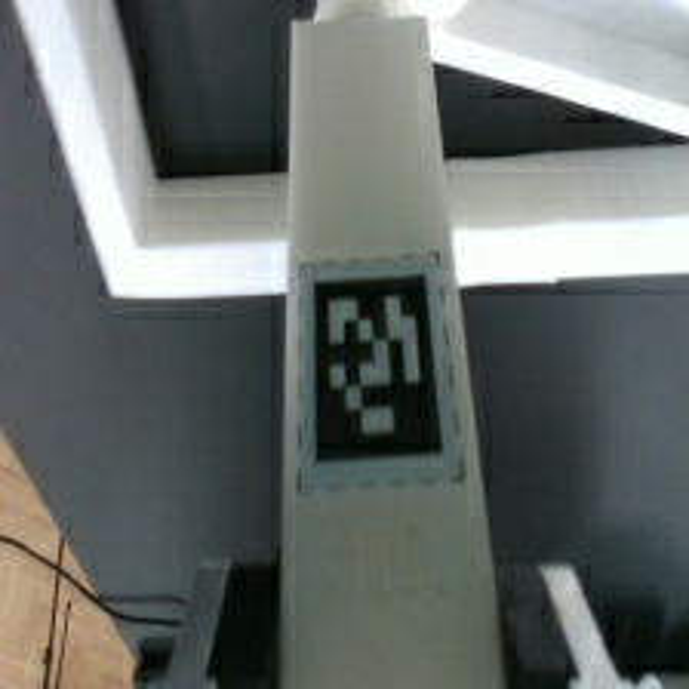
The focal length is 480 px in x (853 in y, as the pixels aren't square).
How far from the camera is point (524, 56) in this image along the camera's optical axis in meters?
0.193

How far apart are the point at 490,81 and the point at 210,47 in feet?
0.423

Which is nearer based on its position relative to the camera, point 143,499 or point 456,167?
point 456,167

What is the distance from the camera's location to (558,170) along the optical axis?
23.2cm

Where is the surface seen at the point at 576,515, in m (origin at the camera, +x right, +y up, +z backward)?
(0.177, -0.077, -0.380)

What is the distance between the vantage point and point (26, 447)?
36.5 cm

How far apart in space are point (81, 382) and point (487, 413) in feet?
0.901

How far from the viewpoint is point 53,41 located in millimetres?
190

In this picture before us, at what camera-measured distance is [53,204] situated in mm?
265

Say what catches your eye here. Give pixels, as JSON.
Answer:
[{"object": "held leg", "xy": [376, 339]}]

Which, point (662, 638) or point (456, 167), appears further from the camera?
point (662, 638)

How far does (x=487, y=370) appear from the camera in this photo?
311 mm

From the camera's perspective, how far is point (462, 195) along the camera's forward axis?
0.768 feet

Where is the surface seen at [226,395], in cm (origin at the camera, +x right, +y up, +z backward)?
(-8.4, -2.2, -33.2)

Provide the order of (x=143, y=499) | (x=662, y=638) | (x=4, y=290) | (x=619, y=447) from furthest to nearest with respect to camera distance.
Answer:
(x=662, y=638) > (x=143, y=499) > (x=619, y=447) > (x=4, y=290)

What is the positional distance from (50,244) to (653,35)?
1.022 ft

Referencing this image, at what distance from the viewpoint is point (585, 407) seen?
0.323m

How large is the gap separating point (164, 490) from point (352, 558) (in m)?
0.347
